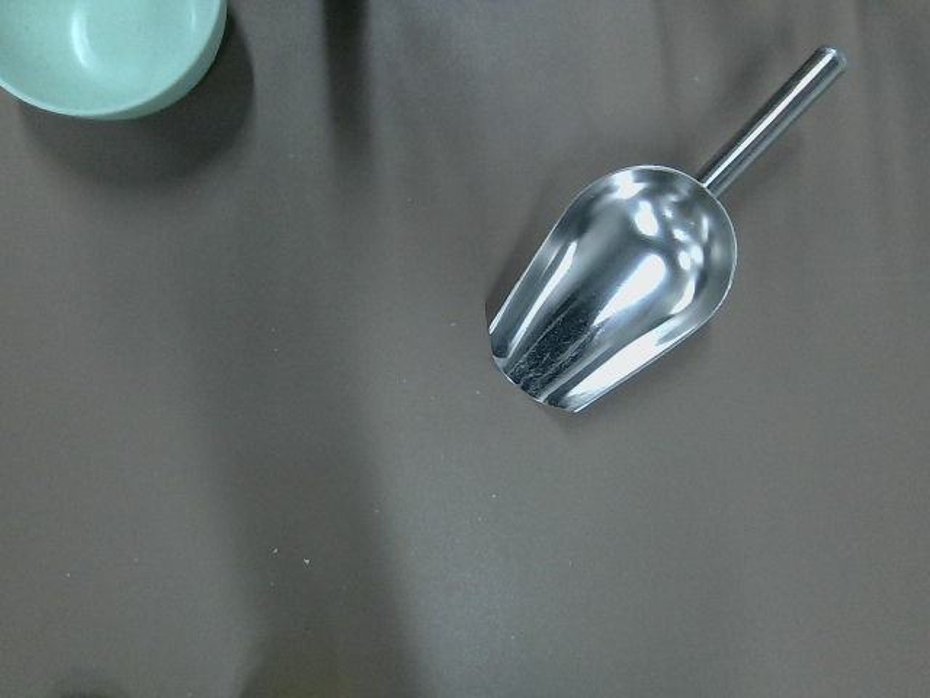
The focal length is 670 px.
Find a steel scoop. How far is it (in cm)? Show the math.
Position in the image: (618, 284)
Edge pixels: (637, 166), (727, 291)
Span in the image = √((727 − 637)² + (291 − 166)²) = 154 px
Actual span ≈ 8.3 cm
Depth = focal length × actual span ÷ span in the image = 670 × 8.3 ÷ 154 = 36.1 cm
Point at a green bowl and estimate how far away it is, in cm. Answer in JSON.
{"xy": [102, 44], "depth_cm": 37.8}
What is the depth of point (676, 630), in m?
0.404
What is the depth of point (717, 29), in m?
0.389
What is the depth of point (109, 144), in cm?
38.6
